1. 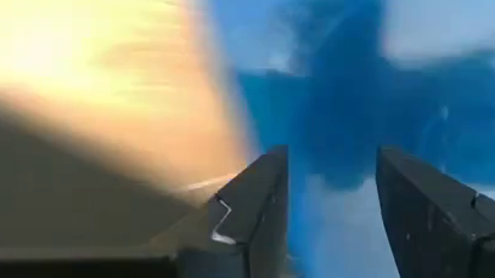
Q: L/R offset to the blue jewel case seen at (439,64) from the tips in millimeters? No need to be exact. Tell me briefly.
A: My estimate is 35 mm to the right.
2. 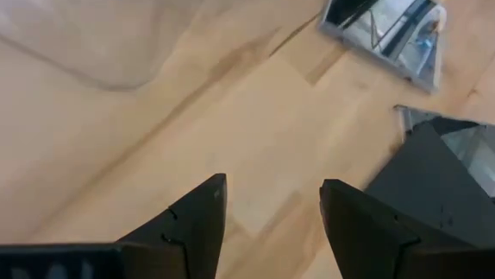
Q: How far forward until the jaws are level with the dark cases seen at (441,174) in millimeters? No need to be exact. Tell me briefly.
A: I'd say 146 mm.
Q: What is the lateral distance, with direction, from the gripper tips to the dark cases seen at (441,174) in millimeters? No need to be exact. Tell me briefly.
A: It's 177 mm to the right.
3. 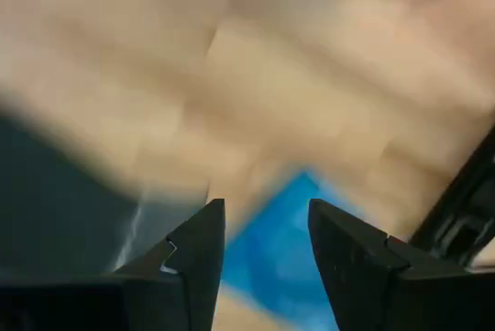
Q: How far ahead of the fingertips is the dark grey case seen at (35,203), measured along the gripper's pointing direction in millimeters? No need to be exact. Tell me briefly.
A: The dark grey case seen at (35,203): 124 mm.
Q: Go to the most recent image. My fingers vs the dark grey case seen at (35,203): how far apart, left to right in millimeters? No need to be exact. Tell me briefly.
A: Best guess: 185 mm to the left.
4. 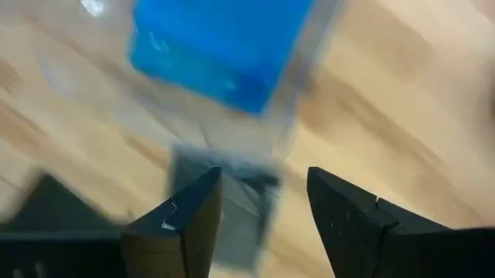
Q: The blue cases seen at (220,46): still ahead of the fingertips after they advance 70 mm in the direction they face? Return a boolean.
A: true
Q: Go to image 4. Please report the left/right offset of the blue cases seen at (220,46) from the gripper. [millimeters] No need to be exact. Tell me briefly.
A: 33 mm to the left or so.
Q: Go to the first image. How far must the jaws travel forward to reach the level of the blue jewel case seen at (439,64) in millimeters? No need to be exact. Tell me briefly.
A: 35 mm ahead.
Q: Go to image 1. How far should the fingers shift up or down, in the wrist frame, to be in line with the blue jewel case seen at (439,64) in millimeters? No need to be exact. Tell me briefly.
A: I'd say 20 mm up.
